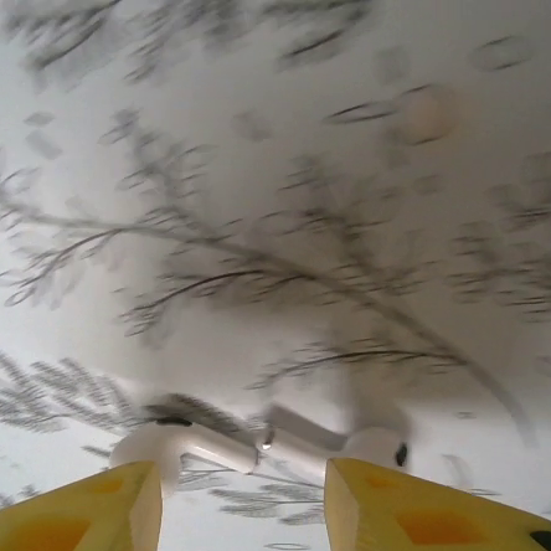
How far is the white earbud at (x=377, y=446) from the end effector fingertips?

32 mm

